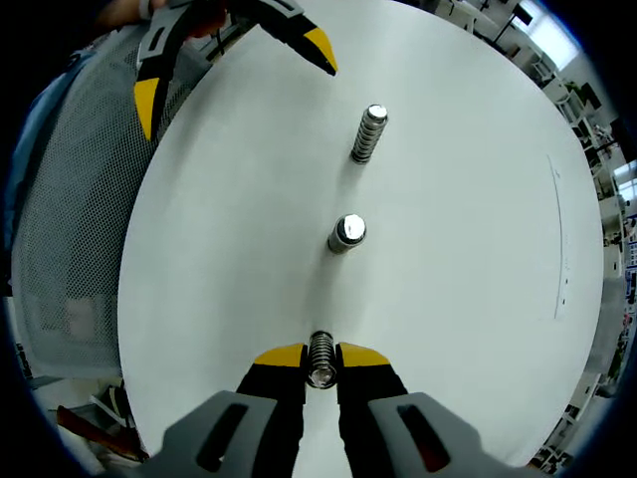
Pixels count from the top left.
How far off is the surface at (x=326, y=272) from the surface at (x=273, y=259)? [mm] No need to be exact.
Around 41 mm.
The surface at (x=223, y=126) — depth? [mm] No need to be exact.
The camera is 166 mm from the surface at (x=223, y=126).
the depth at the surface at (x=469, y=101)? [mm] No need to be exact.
Looks like 183 mm.
